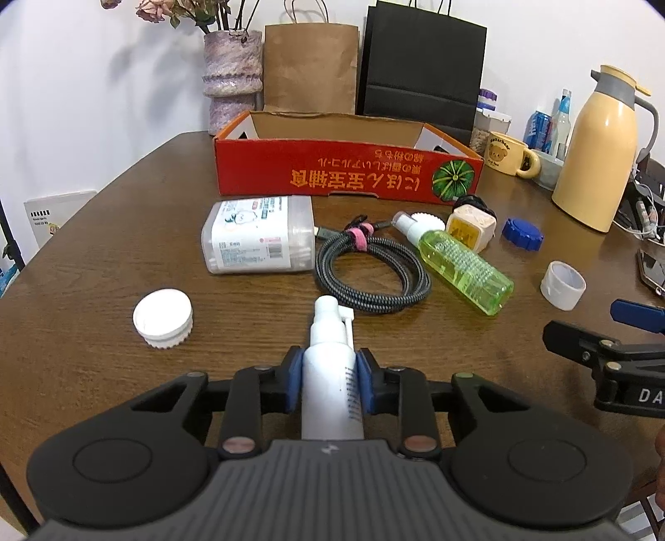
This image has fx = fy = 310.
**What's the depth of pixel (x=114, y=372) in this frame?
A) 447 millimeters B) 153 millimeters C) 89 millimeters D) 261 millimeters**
B

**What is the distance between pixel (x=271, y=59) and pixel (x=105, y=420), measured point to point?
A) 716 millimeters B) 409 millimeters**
A

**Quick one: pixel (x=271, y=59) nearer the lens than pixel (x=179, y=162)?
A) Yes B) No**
B

